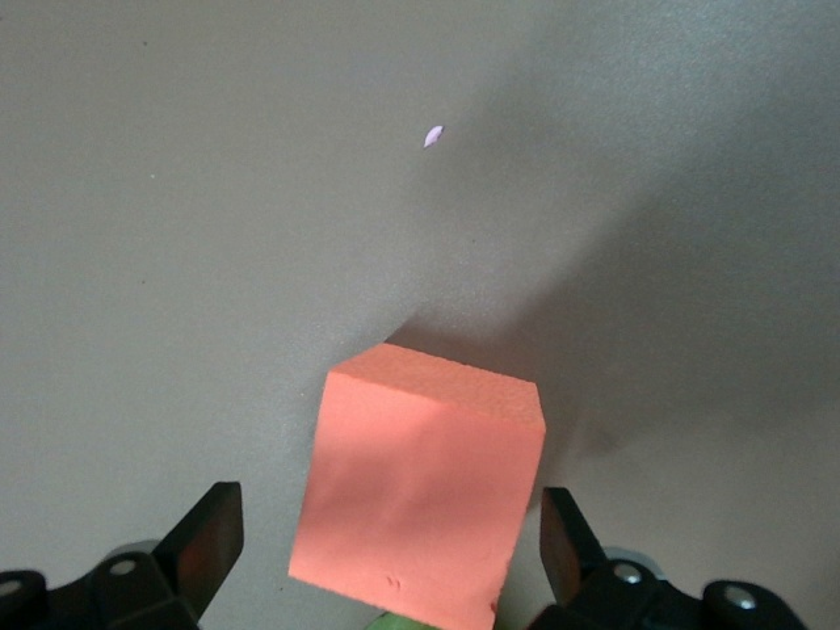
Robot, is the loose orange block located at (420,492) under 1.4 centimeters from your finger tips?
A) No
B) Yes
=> A) No
